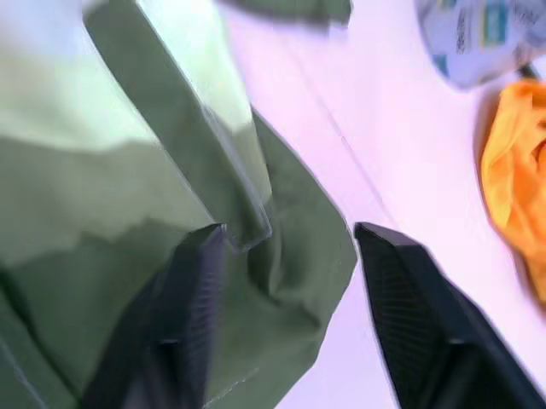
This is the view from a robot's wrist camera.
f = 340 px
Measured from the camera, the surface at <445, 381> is 6.3 centimeters away.
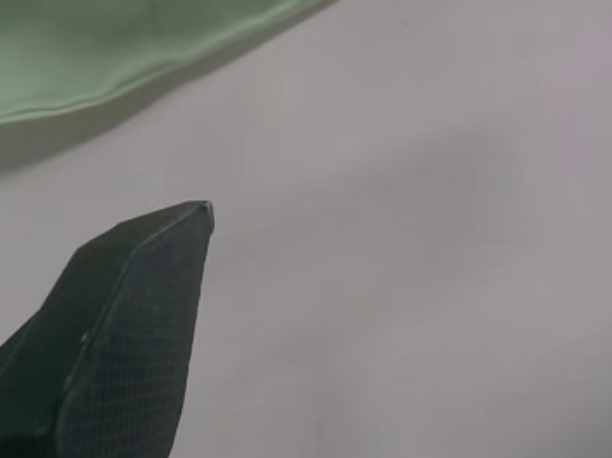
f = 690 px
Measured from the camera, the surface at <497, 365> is 14.8 centimeters away.
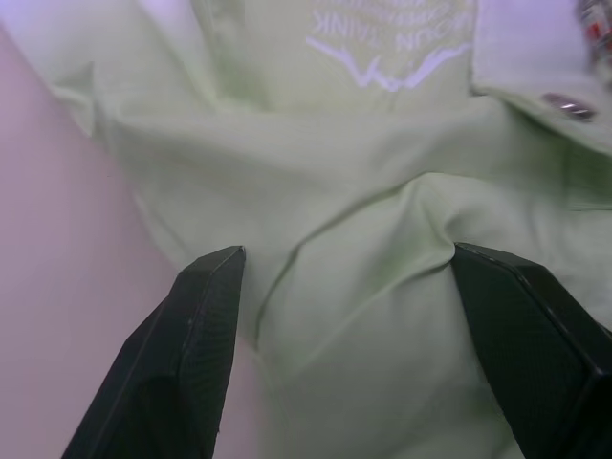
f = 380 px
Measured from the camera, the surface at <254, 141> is 10.5 centimeters away.
